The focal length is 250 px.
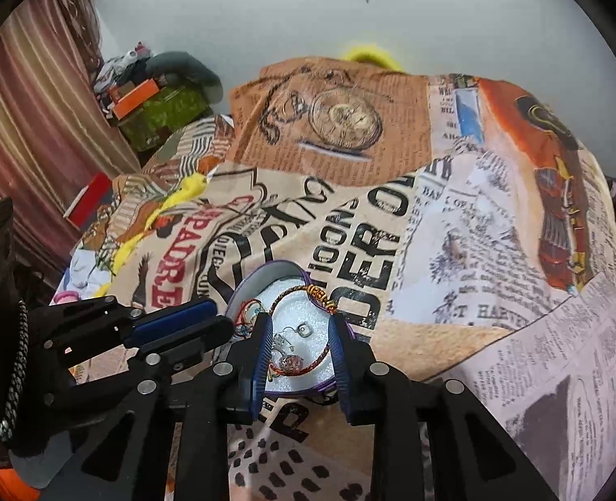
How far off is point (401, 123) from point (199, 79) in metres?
1.346

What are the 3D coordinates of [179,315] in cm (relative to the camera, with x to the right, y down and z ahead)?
(-7.0, 3.6, 12.2)

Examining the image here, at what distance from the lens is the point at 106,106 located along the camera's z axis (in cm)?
100.5

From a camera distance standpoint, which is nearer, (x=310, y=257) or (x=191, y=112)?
(x=310, y=257)

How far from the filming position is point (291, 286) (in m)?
0.188

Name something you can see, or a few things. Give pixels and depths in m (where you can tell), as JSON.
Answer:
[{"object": "heart-shaped purple box", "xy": [260, 281], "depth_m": 0.193}, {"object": "printed bedspread", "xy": [448, 243], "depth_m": 0.193}, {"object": "red-and-gold thread bangle", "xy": [319, 294]}]

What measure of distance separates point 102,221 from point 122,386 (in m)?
0.867

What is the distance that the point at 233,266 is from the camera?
0.225 m

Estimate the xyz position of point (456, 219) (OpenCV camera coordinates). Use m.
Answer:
(0.141, -0.030, 0.208)

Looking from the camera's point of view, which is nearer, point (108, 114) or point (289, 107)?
point (289, 107)

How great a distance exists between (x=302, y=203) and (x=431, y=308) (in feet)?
0.663

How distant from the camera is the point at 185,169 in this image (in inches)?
30.39

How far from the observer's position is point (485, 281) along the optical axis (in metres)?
0.150

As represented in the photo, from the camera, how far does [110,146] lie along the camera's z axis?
1171 mm

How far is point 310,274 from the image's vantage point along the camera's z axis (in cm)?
21.0

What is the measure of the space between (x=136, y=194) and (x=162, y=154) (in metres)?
0.268

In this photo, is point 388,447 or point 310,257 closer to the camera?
point 388,447

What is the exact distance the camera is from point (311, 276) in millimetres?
209
